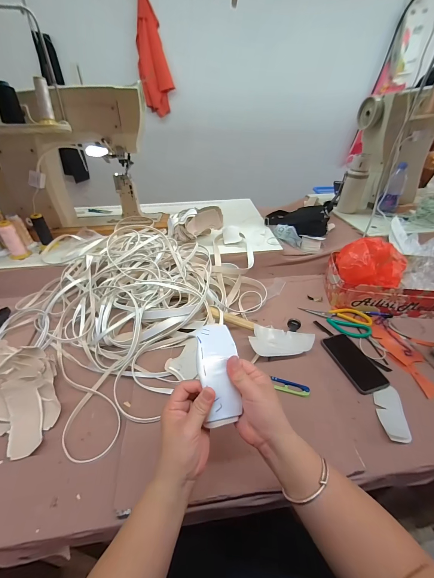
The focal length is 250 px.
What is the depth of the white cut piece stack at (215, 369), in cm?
33.3
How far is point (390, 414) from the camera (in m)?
0.494
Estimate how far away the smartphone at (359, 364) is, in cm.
59.2
